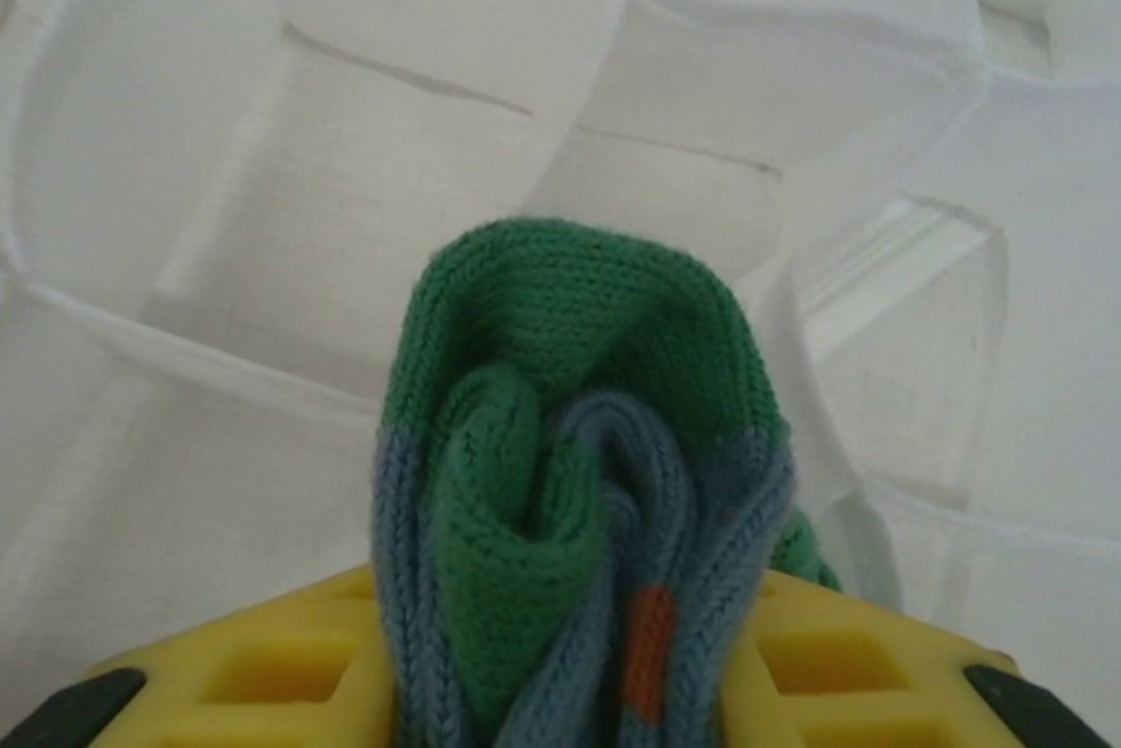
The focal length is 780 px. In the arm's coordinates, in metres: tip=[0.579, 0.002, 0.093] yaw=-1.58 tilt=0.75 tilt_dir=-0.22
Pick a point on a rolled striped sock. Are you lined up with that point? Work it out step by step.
Rolled striped sock: at (566, 409)
Where the gripper would land if lowered straight down: (551, 588)
Error right in the picture: about -0.004 m
Error up in the picture: about 0.018 m
Picture right, in the arm's axes = (cos(yaw), sin(yaw)) = (cos(-1.58), sin(-1.58)) = (-0.009, -1.000)
Picture up, in the arm's axes = (-sin(yaw), cos(yaw)) = (1.000, -0.009)
Move = error right * picture right + error up * picture up = -0.004 * (-0.009, -1.000) + 0.018 * (1.000, -0.009) = (0.018, 0.004) m
Target = tip + move = (0.579, 0.002) + (0.018, 0.004) = (0.597, 0.006) m
Distance to move = sqrt(0.018^2 + 0.004^2) = 0.018 m
Lined up (within 0.02 m)? 0.018 < 0.02, so yes
